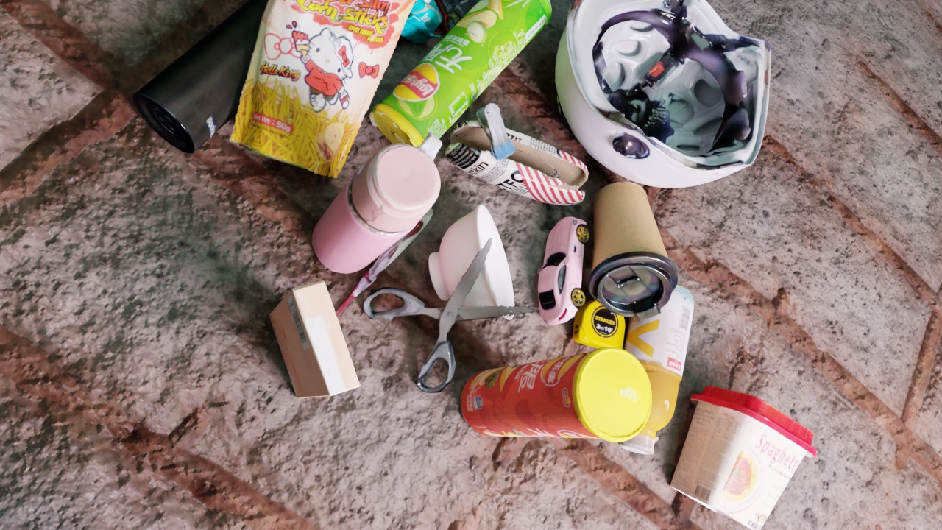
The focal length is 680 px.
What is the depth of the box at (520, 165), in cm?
73.8
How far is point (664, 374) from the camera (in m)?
0.713
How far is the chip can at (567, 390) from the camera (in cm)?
60.4
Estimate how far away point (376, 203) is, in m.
0.554
